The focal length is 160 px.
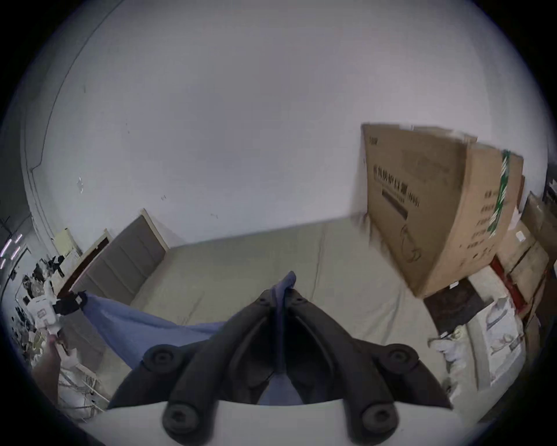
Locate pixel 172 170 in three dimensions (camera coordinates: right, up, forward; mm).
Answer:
(-651, 323, 842)

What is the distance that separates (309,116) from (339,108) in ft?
0.504

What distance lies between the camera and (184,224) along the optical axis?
1052 millimetres

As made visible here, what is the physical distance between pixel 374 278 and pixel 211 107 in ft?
3.492

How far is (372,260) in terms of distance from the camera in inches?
23.93

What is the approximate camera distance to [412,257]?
0.449m

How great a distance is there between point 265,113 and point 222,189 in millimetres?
476

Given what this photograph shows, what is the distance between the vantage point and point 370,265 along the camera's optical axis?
0.589 m

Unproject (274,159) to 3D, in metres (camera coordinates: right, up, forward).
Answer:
(-0.020, 0.324, 0.795)

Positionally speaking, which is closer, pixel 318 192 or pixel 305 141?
pixel 305 141

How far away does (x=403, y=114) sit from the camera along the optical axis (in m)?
0.571

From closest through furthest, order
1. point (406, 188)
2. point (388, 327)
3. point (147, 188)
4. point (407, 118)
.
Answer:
point (388, 327)
point (406, 188)
point (407, 118)
point (147, 188)

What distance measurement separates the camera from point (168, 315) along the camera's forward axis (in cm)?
58.9

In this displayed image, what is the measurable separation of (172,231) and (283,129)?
3.465ft

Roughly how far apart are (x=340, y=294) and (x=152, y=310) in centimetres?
91.9

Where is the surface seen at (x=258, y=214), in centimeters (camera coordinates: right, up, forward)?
(-12.1, 5.3, 97.1)

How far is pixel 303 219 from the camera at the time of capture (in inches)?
38.02

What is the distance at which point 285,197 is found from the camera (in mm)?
904

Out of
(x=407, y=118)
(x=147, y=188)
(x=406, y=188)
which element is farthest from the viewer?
(x=147, y=188)

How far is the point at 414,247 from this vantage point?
429mm

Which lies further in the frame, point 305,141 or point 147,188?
point 147,188

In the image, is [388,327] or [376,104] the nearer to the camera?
[388,327]

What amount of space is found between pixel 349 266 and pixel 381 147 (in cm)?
51.0
